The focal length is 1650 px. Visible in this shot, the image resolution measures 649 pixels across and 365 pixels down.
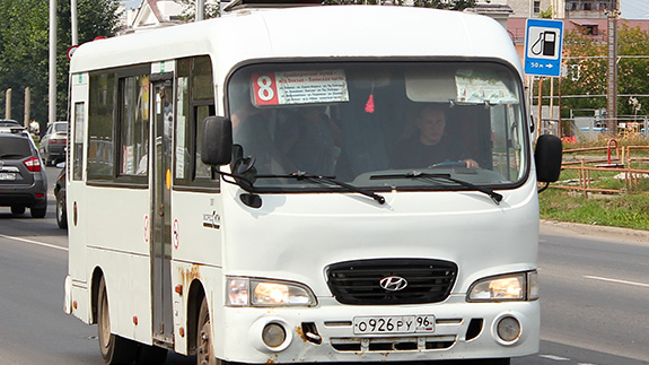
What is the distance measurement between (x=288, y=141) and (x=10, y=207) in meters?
25.6

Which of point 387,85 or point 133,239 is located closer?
point 387,85

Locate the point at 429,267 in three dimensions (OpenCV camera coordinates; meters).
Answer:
(0.61, 0.49, 9.62)

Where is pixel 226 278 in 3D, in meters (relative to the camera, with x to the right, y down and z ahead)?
(-0.57, 0.55, 9.64)

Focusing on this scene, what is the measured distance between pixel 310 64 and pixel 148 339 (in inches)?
99.6

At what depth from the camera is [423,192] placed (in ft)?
32.0

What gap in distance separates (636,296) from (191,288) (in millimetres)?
7971

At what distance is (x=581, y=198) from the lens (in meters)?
33.7

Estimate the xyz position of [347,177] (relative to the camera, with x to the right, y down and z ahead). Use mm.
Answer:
(134, -27, 9769)

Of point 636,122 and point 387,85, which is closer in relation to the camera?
point 387,85

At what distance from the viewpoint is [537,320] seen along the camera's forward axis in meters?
9.90

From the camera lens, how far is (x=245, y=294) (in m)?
9.59

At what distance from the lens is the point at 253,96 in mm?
9979

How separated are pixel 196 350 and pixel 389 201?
68.6 inches

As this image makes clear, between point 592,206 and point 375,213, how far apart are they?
22982 mm

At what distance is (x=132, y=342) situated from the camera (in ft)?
40.9

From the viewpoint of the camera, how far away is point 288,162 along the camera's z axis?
981cm

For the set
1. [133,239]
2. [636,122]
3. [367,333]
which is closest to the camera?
[367,333]

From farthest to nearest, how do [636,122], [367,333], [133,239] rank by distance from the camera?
1. [636,122]
2. [133,239]
3. [367,333]

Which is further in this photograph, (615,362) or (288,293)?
(615,362)

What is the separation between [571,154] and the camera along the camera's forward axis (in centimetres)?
4463

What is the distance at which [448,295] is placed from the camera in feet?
31.7

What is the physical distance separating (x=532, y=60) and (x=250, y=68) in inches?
842
